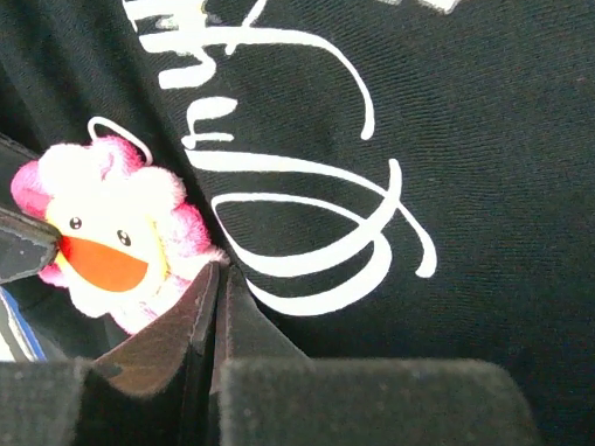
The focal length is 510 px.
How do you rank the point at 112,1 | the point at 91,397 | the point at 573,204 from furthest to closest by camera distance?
1. the point at 112,1
2. the point at 573,204
3. the point at 91,397

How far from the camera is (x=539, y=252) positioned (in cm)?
9.1

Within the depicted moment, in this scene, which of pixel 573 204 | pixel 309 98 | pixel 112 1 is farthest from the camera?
pixel 112 1

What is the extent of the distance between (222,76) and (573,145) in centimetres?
6.8

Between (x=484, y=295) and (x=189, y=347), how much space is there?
0.186 ft

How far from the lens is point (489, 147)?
0.293 ft

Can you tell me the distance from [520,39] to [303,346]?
0.282ft

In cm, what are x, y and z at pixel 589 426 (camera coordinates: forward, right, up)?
(9.9, 5.3, -3.7)

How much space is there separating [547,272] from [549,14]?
0.042m

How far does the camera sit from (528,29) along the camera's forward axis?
3.12 inches

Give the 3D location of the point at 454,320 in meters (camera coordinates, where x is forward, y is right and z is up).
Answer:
(0.108, 0.031, -0.020)

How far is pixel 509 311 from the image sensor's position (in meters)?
0.099

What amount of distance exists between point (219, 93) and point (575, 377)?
89 mm

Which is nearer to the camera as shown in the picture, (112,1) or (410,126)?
(410,126)

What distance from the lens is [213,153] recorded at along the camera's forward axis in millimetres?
121

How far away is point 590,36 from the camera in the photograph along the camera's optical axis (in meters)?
0.075

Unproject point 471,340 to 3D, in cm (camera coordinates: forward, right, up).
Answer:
(10.7, 3.5, -2.4)

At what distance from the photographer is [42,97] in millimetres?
154

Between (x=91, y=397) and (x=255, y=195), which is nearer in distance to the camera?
(x=91, y=397)

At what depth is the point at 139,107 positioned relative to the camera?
138 millimetres

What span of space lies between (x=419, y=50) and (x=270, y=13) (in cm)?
3.3

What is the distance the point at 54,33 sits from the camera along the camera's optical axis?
0.144 metres

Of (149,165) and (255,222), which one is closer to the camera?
(255,222)
